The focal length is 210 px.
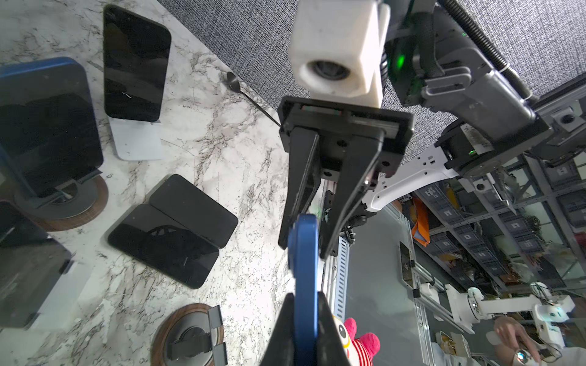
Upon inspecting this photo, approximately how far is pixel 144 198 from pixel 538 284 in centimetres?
135.6

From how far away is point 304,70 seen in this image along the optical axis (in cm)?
10.2

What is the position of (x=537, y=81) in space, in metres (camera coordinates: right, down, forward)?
(0.640, -0.273, 0.555)

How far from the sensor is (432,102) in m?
0.204

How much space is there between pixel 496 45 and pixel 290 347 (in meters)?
0.779

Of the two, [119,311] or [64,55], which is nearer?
[119,311]

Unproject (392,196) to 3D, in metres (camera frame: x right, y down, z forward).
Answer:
(0.209, 0.019, 0.472)

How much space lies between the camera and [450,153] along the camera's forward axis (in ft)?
1.282

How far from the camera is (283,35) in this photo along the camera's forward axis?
1.966ft

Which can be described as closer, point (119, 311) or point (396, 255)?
point (119, 311)

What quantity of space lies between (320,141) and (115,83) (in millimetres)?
327

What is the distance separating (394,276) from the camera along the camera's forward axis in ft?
2.428

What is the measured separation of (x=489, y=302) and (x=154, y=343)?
1.152 m

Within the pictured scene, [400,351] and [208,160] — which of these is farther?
[400,351]

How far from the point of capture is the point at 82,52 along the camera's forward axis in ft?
1.207

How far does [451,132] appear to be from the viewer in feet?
1.271

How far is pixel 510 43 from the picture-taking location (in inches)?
20.28
